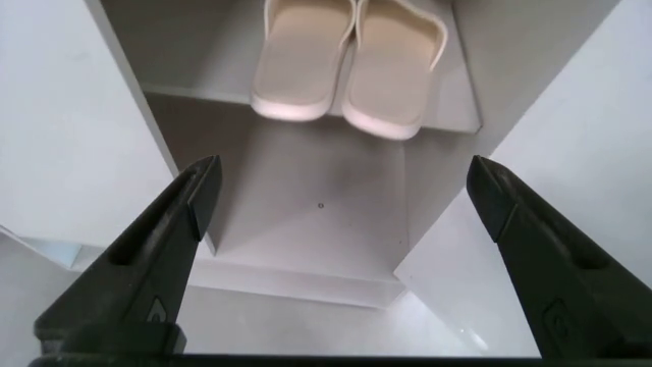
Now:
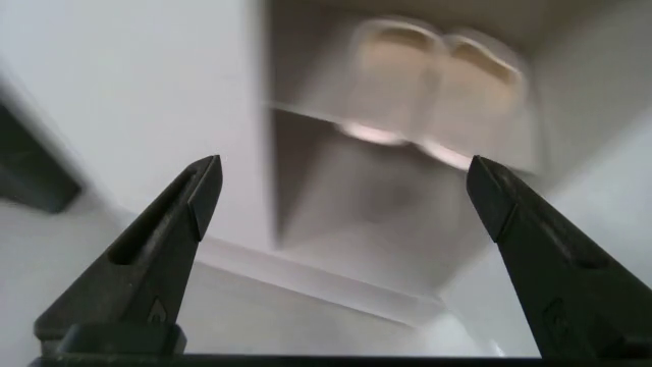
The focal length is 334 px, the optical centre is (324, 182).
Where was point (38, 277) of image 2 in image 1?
out of view
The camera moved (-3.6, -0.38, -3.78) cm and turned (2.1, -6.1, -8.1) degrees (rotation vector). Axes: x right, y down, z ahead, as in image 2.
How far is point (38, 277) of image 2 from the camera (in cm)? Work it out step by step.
Same point in image 1: out of view, so can't triangulate
Depth ≈ 59.0 cm
